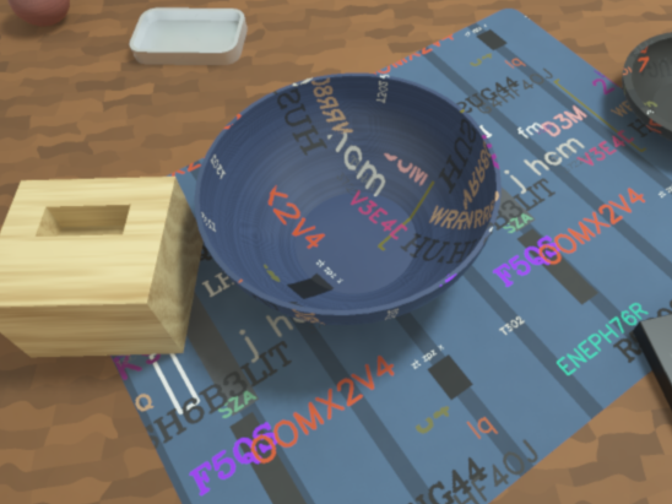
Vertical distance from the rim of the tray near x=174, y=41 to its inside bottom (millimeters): 8
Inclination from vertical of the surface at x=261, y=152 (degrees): 31
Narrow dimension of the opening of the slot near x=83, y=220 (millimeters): 17
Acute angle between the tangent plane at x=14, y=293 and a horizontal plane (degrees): 0
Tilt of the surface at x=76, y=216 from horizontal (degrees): 90
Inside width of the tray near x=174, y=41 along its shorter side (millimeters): 42
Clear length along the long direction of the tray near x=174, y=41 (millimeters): 69
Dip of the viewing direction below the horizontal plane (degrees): 57
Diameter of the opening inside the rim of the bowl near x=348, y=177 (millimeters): 142
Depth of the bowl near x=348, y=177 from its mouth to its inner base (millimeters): 55
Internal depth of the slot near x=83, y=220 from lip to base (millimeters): 17
